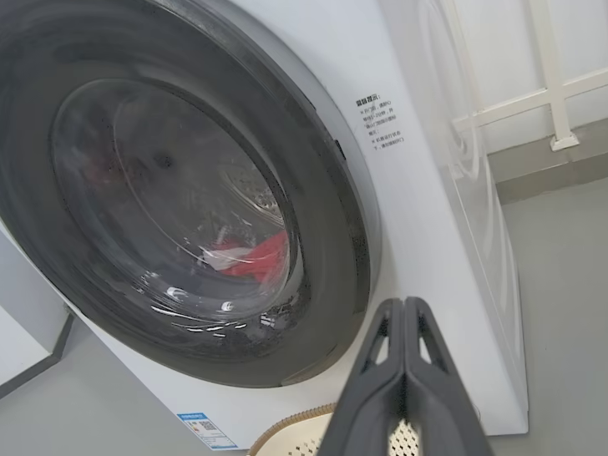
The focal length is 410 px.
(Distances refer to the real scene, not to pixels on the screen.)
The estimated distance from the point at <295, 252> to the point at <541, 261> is 678 mm.
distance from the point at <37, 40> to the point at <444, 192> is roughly 388 mm
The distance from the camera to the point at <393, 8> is 354 mm.
